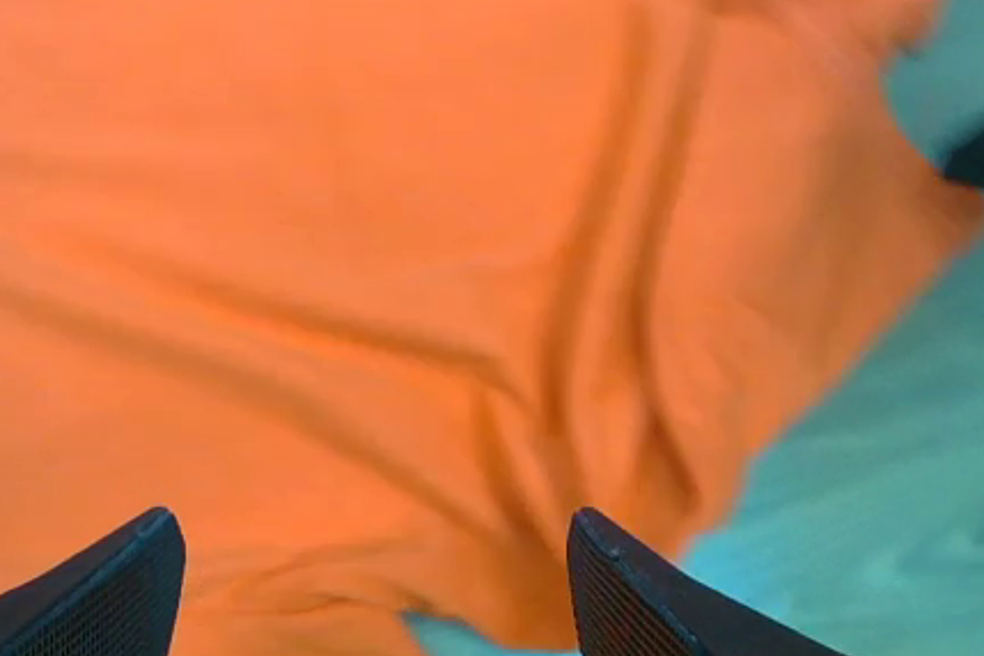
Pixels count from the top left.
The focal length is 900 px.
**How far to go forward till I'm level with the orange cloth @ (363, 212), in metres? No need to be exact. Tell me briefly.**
I'd say 0.19 m.

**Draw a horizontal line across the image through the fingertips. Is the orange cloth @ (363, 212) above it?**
Yes.

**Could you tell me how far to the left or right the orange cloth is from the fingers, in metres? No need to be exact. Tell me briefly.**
It's 0.01 m to the left.

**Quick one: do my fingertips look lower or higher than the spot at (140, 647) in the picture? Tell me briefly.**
In the picture, the fingertips appear higher than the spot at (140, 647).

